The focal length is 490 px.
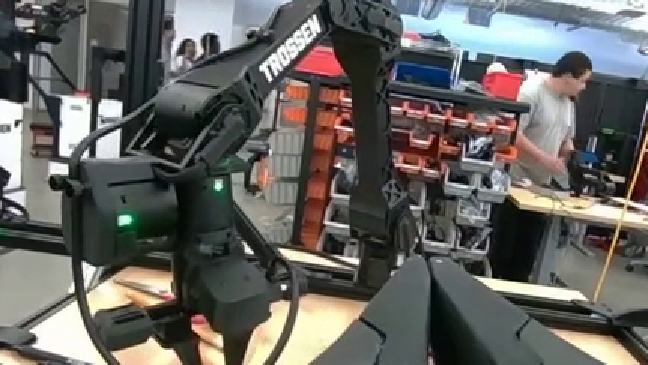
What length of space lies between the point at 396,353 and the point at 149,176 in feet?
1.139

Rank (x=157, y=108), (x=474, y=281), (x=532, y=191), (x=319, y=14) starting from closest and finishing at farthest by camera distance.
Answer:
(x=474, y=281), (x=157, y=108), (x=319, y=14), (x=532, y=191)

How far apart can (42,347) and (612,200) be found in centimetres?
272.5

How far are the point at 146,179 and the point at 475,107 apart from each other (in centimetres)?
194.5

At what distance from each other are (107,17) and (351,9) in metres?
4.673

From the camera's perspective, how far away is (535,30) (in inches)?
184.01

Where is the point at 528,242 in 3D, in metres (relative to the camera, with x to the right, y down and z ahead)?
(1.101, 0.323, 2.514)

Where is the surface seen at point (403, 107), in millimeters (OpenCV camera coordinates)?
(363, -338, 2183)

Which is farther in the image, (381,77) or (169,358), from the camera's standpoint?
(381,77)

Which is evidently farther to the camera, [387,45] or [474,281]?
[387,45]

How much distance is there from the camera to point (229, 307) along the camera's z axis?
0.374m

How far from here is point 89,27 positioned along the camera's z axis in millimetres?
4613

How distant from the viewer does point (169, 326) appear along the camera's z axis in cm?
41.2

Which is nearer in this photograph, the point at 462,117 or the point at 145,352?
the point at 145,352

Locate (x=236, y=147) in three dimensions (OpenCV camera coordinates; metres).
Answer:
(-0.070, -0.028, 0.413)

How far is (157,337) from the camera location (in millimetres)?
416

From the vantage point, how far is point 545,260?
246.0 cm

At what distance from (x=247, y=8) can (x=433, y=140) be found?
3.490 m

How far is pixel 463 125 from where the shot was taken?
2133 mm

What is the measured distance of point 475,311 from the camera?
73 millimetres

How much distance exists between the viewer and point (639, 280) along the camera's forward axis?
337.9 cm

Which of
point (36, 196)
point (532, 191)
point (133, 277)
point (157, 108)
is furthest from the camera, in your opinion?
point (36, 196)

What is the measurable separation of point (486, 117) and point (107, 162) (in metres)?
1.982
